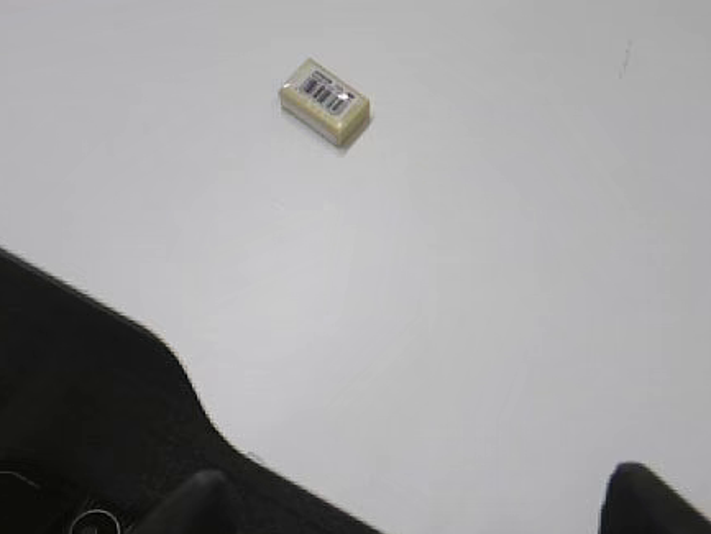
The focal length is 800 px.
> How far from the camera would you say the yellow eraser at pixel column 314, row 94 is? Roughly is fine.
Roughly 13 in.
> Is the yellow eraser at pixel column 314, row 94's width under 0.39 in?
No.
